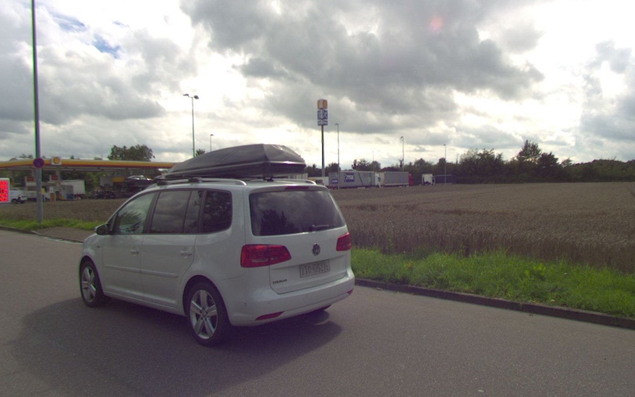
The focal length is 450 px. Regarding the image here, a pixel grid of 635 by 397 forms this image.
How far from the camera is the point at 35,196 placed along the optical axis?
216ft

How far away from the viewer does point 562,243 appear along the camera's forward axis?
696 cm

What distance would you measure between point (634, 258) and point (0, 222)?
2780 cm

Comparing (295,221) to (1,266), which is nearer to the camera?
(295,221)

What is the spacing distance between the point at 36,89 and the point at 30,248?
8229mm

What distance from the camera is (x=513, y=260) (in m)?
7.04

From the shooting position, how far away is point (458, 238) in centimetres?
816

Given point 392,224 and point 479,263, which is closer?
point 392,224

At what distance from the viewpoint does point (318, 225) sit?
3.75 meters

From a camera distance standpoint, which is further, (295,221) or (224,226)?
(224,226)

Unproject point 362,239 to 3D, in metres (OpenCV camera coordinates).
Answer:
(0.41, 0.35, 4.01)

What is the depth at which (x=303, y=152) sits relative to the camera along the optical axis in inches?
174

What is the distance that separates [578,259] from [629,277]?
3.12ft

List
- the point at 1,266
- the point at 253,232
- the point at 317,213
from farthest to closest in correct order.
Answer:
the point at 1,266, the point at 253,232, the point at 317,213

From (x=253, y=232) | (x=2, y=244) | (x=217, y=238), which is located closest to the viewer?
(x=253, y=232)

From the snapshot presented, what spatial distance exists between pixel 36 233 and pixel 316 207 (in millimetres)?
18396

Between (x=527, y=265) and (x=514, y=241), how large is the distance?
100 centimetres

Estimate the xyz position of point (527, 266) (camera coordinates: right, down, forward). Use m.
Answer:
(3.10, 0.97, 6.56)

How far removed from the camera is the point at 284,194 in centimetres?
401

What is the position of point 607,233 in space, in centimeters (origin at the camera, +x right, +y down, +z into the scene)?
(511, 60, 776)

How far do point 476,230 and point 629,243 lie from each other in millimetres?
2422

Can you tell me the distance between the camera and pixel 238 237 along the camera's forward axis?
14.0 feet

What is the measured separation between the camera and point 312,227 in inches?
146
